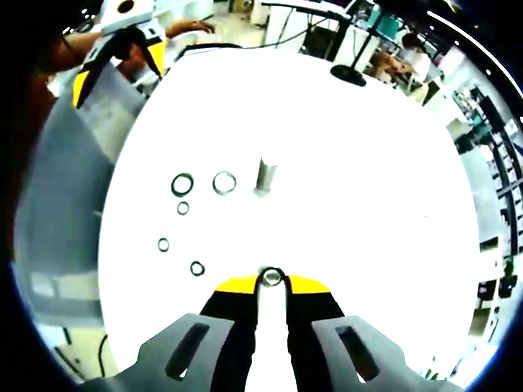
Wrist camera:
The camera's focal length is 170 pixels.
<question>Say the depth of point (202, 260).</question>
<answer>0.180 m or so.</answer>
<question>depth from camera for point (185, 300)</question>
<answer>Around 0.161 m.</answer>
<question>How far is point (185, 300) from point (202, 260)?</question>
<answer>Looks like 0.056 m.</answer>
